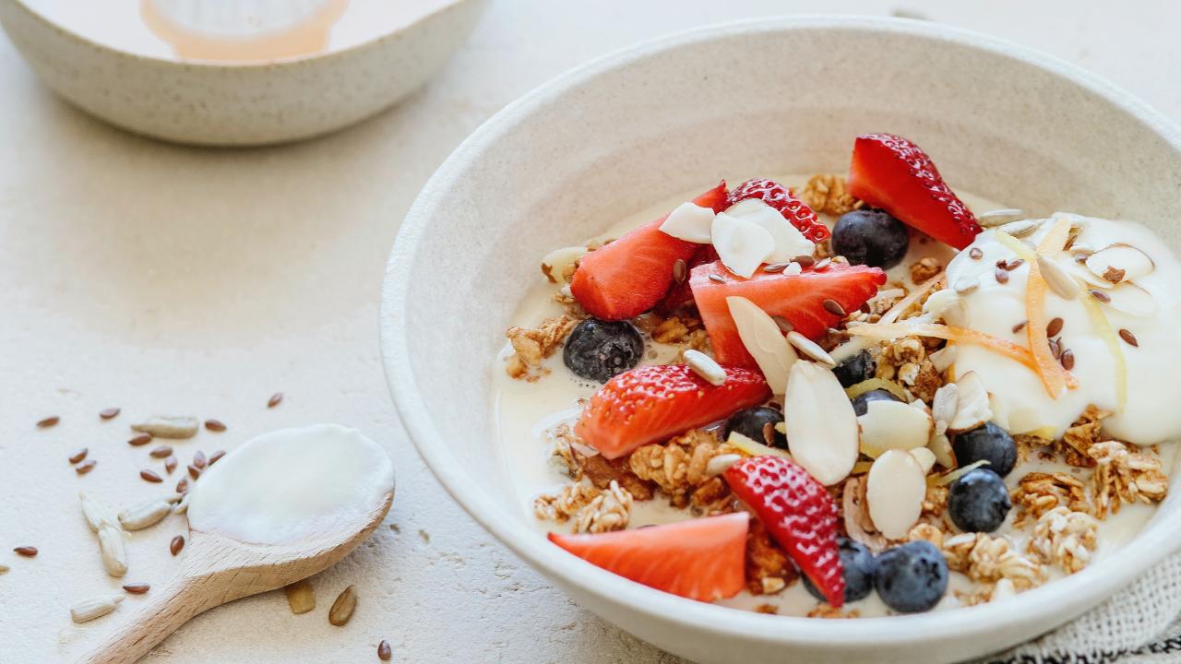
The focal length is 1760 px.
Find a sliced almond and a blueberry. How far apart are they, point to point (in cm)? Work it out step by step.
Sliced almond: at (819, 423), depth ≈ 31.1 cm
Blueberry: at (602, 349), depth ≈ 33.2 cm
Gap across the image ≈ 4.0 cm
Depth gap = 33.2 - 31.1 = 2.1 cm
Total distance = √(gap across the image² + depth gap²) = √(4.0² + 2.1²) = 4.5 cm
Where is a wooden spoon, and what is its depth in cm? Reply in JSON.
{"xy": [229, 579], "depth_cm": 33.0}
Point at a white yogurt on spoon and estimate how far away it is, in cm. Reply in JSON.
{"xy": [292, 486], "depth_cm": 34.1}
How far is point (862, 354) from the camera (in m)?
0.324
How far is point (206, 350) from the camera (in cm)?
38.6
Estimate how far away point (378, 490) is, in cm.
34.1
